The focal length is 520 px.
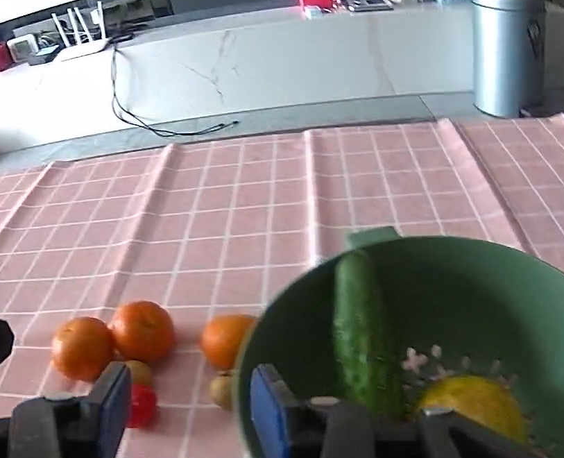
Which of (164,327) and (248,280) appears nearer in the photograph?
(164,327)

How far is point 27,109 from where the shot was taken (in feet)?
5.74

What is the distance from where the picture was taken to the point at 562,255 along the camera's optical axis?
1.269ft

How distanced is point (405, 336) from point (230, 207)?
243mm

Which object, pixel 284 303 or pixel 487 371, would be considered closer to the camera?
pixel 284 303

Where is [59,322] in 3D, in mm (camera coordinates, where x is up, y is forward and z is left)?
(-75, 388, 178)

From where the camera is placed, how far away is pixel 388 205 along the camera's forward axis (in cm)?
47.5

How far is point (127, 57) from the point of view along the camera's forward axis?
65.38 inches

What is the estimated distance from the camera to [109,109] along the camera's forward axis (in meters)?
1.77

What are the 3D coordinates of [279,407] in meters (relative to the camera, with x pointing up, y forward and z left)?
(-0.037, 0.105, 0.000)

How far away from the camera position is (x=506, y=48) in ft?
4.62

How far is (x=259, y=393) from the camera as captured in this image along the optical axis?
12.2 centimetres

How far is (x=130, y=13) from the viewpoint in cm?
179.5

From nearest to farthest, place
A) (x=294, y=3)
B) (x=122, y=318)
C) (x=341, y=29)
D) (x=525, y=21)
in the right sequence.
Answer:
(x=122, y=318) → (x=525, y=21) → (x=341, y=29) → (x=294, y=3)

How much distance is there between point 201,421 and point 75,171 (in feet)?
1.44

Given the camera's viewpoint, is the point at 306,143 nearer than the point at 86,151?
Yes

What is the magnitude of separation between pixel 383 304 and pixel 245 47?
5.058 feet

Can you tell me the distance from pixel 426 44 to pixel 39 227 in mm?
1498

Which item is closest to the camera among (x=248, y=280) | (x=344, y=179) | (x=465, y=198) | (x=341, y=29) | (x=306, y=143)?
(x=248, y=280)

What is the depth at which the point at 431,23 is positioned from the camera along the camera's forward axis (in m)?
1.61

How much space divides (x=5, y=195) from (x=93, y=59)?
122.1 centimetres

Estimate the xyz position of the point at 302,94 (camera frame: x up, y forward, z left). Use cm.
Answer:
(46.0, 175.6, -7.9)

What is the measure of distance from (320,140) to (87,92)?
4.601ft
